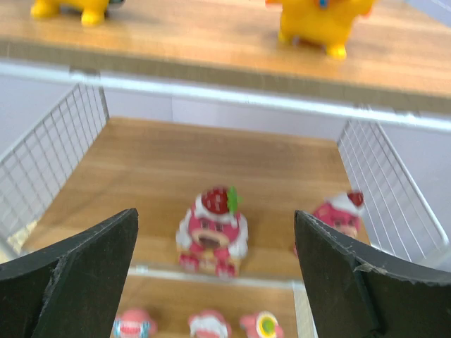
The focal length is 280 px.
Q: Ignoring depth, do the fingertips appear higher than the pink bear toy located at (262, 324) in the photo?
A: Yes
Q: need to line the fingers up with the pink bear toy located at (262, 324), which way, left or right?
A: Right
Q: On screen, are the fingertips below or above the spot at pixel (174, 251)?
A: Above
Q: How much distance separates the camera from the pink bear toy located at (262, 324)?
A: 14.0 in
